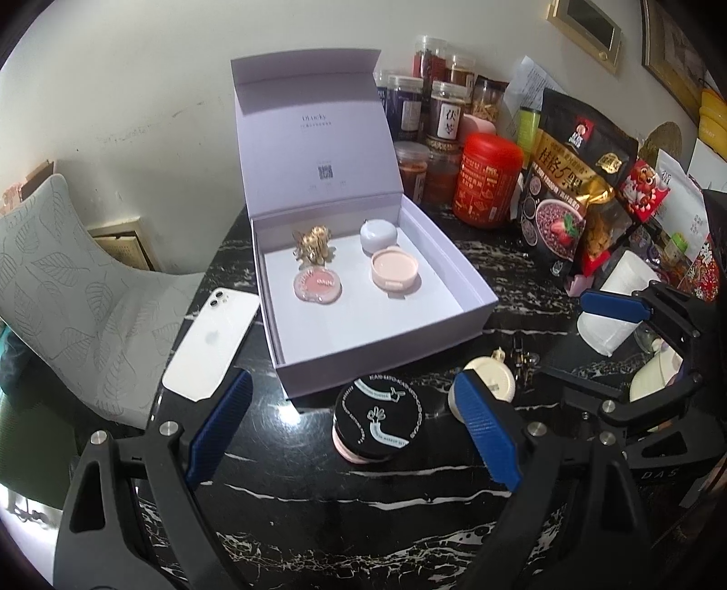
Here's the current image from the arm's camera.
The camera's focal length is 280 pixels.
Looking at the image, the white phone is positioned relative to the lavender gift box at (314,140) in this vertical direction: down.
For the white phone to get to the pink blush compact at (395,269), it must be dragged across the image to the right.
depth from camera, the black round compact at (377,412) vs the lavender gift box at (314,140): closer
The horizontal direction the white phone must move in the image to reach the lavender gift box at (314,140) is right.
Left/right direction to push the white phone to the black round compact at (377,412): right.
